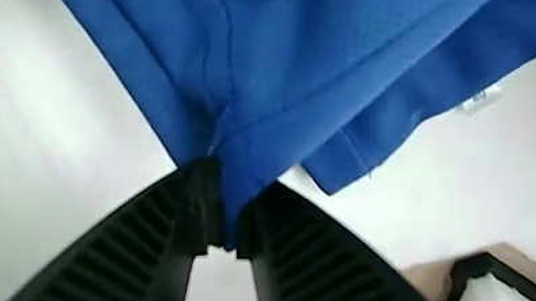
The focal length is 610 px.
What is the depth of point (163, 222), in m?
0.109
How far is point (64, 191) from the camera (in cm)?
21.5
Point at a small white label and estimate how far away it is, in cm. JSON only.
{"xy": [493, 93], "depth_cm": 20.5}
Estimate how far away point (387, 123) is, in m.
0.194
